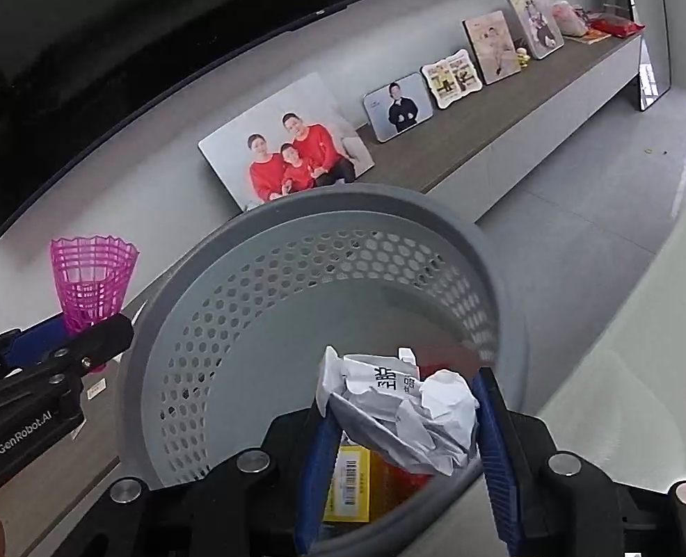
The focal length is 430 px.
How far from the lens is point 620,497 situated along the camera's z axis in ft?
0.206

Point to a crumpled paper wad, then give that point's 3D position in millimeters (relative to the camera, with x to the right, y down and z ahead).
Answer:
(405,402), at (13, 26, 87)

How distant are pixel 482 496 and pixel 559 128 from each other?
3.918 feet

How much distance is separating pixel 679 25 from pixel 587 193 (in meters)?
1.194

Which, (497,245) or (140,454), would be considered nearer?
(140,454)

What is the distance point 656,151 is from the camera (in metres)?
1.249

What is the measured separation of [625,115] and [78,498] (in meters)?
2.159

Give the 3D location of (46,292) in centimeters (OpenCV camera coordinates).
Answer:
(-61.3, 2.5, 72.3)

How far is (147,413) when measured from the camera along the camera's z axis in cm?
26.1

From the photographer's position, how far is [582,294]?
98.7 centimetres

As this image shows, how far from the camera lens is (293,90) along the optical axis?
2.672 ft

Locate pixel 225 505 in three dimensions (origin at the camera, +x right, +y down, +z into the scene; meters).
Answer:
(-0.022, 0.040, 0.067)

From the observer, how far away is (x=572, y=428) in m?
0.140

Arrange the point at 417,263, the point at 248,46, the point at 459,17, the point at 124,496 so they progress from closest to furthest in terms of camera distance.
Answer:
the point at 124,496
the point at 417,263
the point at 248,46
the point at 459,17

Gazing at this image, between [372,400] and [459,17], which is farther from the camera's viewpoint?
[459,17]

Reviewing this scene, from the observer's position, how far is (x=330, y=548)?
155 millimetres

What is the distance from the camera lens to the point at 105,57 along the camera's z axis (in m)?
0.542

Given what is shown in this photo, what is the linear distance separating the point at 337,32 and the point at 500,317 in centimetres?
86.7
